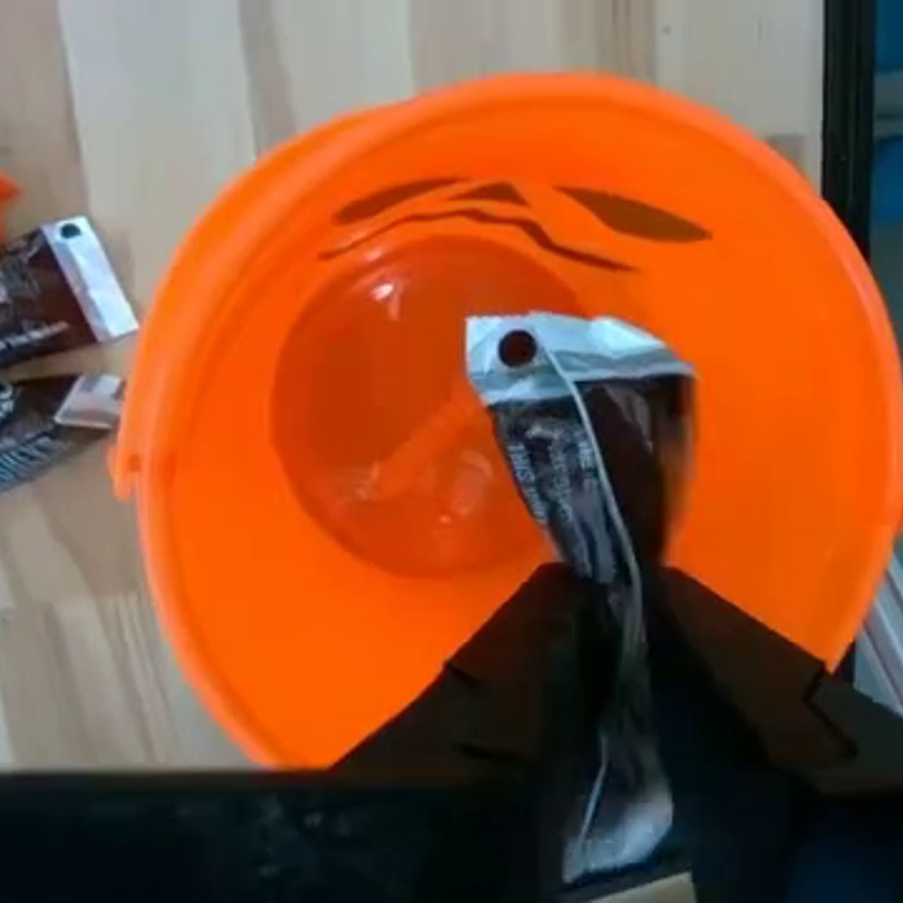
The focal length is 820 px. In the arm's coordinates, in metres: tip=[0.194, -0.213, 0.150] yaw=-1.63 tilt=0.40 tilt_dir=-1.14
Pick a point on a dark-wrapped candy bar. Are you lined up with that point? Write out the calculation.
Dark-wrapped candy bar: at (570, 430)
Spot straight below the gripper: (401, 445)
Gap right in the image ≈ -0.008 m (as if seen from straight overhead; perspective puts the point's pixel right of the landing spot)
Gap up in the image ≈ 0.024 m
Image right, in the arm's axes = (cos(yaw), sin(yaw)) = (cos(-1.63), sin(-1.63)) = (-0.059, -0.998)
Image up, in the arm's axes = (-sin(yaw), cos(yaw)) = (0.998, -0.059)
Move = gap right × image right + gap up × image up = -0.008 × (-0.059, -0.998) + 0.024 × (0.998, -0.059) = (0.024, 0.007) m
Goal = tip + move = (0.194, -0.213) + (0.024, 0.007) = (0.218, -0.206) m
Distance to move = √(0.024² + 0.007²) = 0.025 m
Lined up (within 0.02 m)? 0.025 ≥ 0.02, so no
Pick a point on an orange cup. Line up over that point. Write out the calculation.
Orange cup: at (232, 578)
Spot straight below the gripper: (401, 445)
Gap right in the image ≈ -0.049 m
Gap up in the image ≈ -0.011 m
Image right, in the arm's axes = (cos(yaw), sin(yaw)) = (cos(-1.63), sin(-1.63)) = (-0.059, -0.998)
Image up, in the arm's axes = (-sin(yaw), cos(yaw)) = (0.998, -0.059)
Move = gap right × image right + gap up × image up = -0.049 × (-0.059, -0.998) + (-0.011) × (0.998, -0.059) = (-0.008, 0.050) m
Goal = tip + move = (0.194, -0.213) + (-0.008, 0.050) = (0.186, -0.163) m
Distance to move = √((-0.008)² + 0.050²) = 0.051 m
Lined up before moving (within 0.02 m)? 0.051 ≥ 0.02, so no
